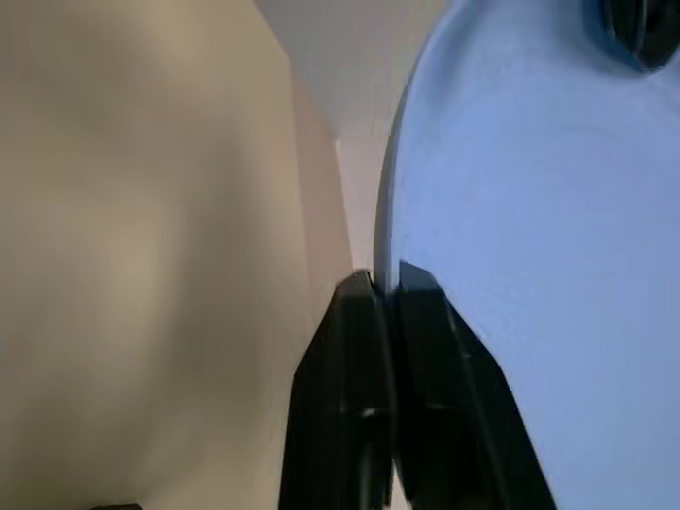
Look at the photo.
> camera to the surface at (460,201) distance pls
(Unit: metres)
0.116 metres
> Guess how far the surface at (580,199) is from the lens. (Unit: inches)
5.3 inches
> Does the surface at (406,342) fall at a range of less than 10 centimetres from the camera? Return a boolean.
true
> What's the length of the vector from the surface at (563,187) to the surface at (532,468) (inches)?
4.1 inches
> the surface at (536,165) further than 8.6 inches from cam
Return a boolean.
false
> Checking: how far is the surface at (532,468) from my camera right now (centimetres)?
5.5 centimetres
